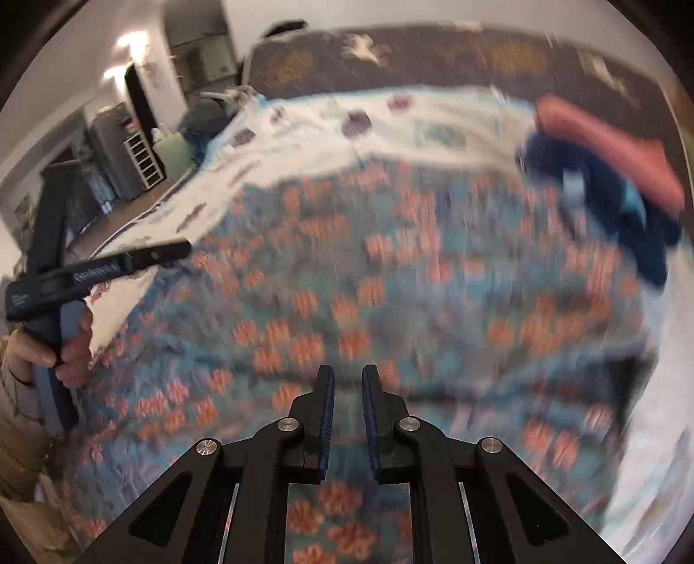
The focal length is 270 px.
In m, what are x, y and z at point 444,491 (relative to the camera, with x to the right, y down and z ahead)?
(0.022, 0.044, 0.050)

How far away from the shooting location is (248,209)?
287 millimetres

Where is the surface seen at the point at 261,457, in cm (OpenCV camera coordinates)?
(-2.4, 4.1, 6.0)

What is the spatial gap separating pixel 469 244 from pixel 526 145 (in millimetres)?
223

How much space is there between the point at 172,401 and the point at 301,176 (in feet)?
1.002

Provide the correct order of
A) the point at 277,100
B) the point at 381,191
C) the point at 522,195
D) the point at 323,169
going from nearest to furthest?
the point at 522,195 → the point at 381,191 → the point at 323,169 → the point at 277,100

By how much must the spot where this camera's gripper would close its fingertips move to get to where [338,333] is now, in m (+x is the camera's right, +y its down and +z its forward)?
(-0.008, -0.020, 0.026)

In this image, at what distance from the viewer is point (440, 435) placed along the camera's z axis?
0.236ft

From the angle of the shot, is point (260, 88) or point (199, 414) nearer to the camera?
point (199, 414)

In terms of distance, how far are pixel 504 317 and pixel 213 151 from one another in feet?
3.869

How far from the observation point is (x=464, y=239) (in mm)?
196

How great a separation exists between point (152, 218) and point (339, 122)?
2.390ft

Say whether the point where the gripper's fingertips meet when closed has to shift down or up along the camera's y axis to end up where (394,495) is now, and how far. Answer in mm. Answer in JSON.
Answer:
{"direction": "down", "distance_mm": 48}

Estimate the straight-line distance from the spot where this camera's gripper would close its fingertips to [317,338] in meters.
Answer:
0.037

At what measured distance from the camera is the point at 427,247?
0.642ft

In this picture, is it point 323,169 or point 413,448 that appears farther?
point 323,169

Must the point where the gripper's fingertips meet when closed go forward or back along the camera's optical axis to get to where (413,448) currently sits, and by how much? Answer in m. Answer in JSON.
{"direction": "back", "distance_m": 0.060}

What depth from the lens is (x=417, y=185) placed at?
0.874ft

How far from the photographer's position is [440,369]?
0.427ft

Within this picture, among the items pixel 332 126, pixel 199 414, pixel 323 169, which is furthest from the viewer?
pixel 332 126

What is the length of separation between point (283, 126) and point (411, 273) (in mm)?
920

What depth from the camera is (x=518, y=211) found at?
19.3cm

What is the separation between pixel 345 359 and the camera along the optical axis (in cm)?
14.3

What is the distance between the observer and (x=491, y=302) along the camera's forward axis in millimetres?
155

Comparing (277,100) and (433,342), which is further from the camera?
(277,100)

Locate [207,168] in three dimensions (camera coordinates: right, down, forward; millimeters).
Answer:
(-584, -560, 884)

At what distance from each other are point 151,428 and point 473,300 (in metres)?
0.233
